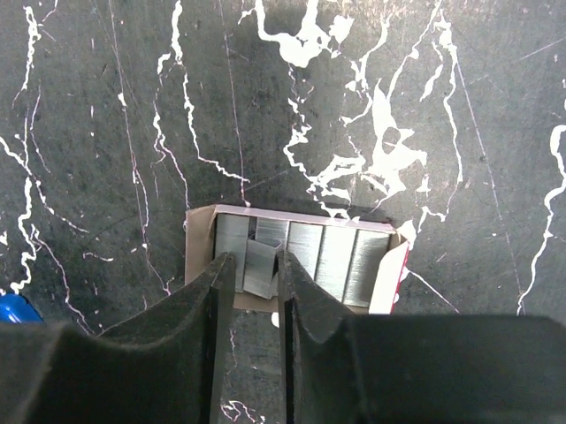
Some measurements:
Range to pixel 518,299? [centimetres] Roughly is fine. Number only.
16
From where the camera sits, does pixel 140,53 lie nearer than pixel 455,302?
yes
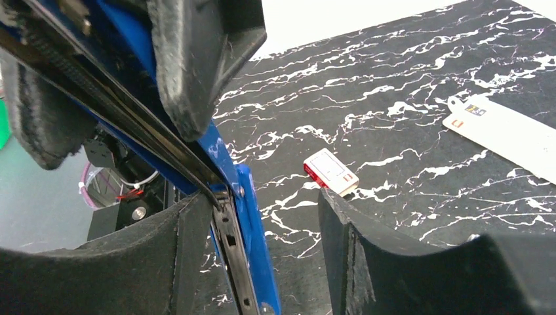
Range to pixel 41,142? [centimetres] Roughly is fine. Number only.
6
From where the camera sits, does pixel 140,247 lie nearer than pixel 294,126?
yes
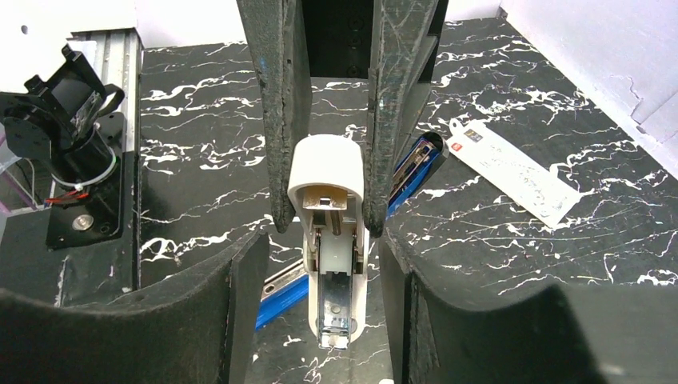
Range to pixel 509,284? [centimetres] Roughly is fine. Number only.
37
From where the camera sits, does pixel 421,40 lie nearer than pixel 115,200?
yes
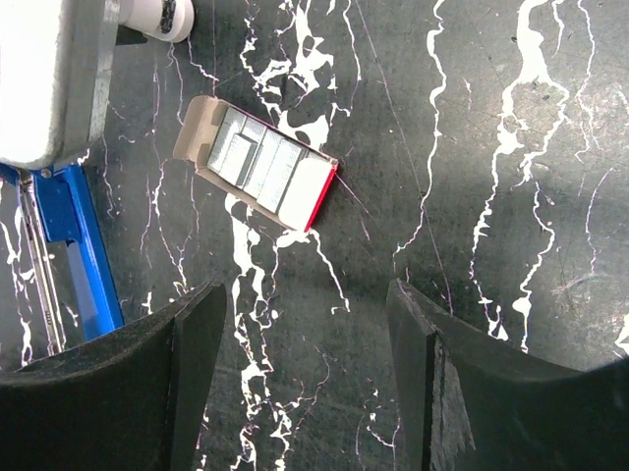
Range to pixel 386,400? [centimetres] Roughly is fine. Number only.
21
From where the camera sits, does pixel 505,180 lie nearer than pixel 311,361?
yes
